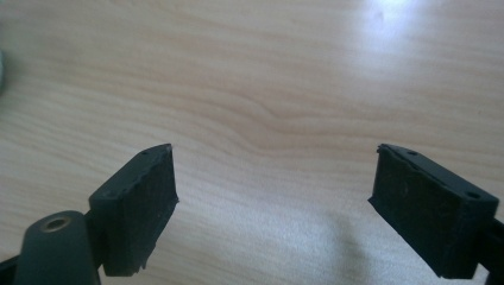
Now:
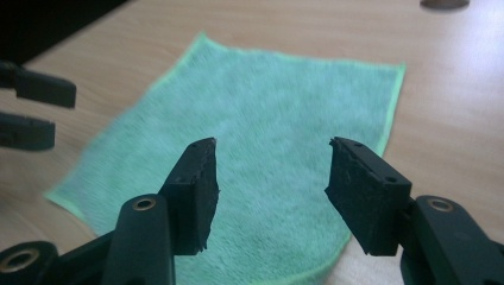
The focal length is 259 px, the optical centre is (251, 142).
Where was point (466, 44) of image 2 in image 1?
out of view
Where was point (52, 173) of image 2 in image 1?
out of view
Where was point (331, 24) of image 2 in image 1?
out of view
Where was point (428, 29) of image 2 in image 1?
out of view
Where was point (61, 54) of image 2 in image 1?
out of view
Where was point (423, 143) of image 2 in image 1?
[248, 46]
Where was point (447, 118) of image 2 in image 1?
[273, 26]
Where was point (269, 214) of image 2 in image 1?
[91, 120]
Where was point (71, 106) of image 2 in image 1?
out of view
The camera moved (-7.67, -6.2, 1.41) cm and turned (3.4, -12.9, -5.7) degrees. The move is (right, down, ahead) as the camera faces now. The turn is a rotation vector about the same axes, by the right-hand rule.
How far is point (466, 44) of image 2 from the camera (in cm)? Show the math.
Match in image 1: out of view, so can't triangulate
Depth ~ 25.2 cm
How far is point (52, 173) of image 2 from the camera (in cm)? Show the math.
Match in image 1: out of view, so can't triangulate
Depth ~ 24.7 cm
